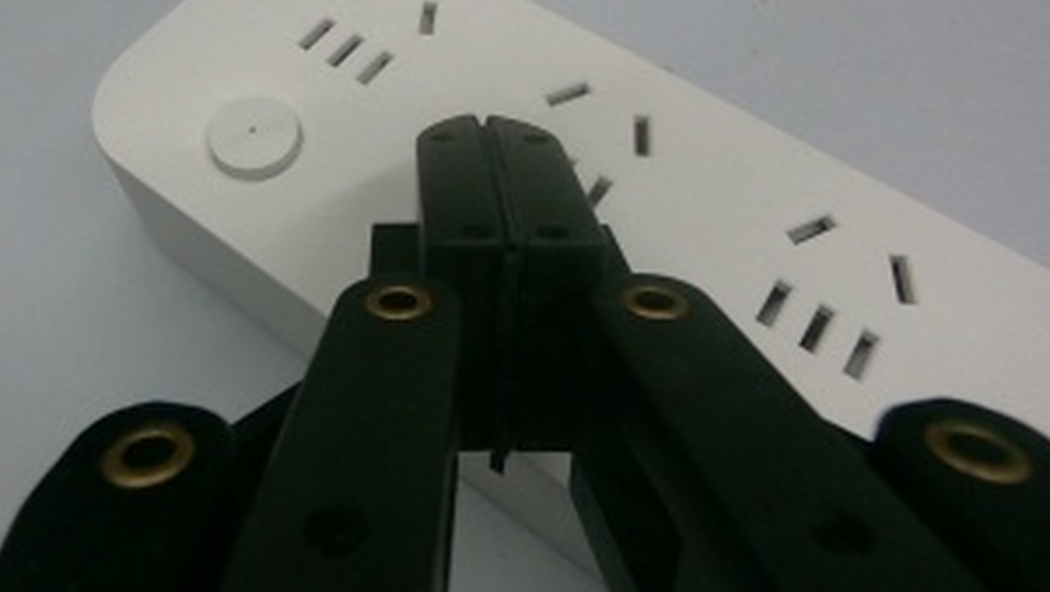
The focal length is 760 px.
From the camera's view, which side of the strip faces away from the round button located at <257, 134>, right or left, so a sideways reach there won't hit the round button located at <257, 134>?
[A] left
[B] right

B

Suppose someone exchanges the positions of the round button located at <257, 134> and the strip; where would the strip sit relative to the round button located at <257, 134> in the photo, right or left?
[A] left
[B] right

A

